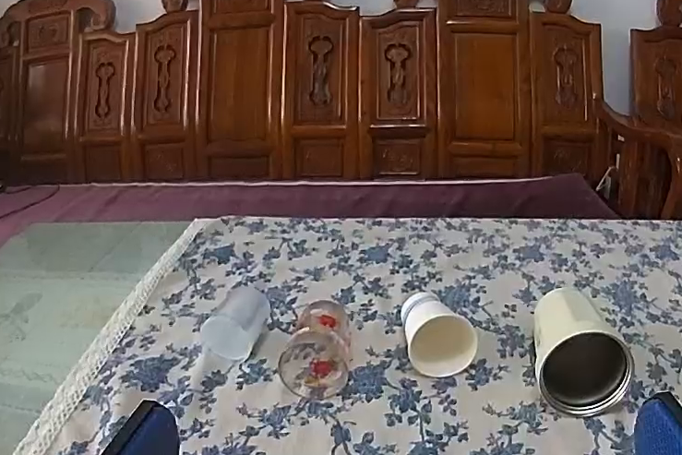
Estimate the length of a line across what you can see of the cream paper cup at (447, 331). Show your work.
Real size ≈ 6.9 cm
Edges: (404, 340), (472, 326)
Size in the image = √((472 − 404)² + (340 − 326)²) = 69 px
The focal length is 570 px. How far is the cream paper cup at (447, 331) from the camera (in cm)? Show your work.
Distance = focal length × real size / size in the image = 570 × 6.9 / 69 = 57.0 cm
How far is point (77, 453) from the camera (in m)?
0.428
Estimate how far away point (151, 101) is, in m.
1.572
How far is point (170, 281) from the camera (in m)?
0.746
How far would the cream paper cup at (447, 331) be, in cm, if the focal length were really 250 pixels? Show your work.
Distance = focal length × real size / size in the image = 250 × 6.9 / 69 = 25.0 cm
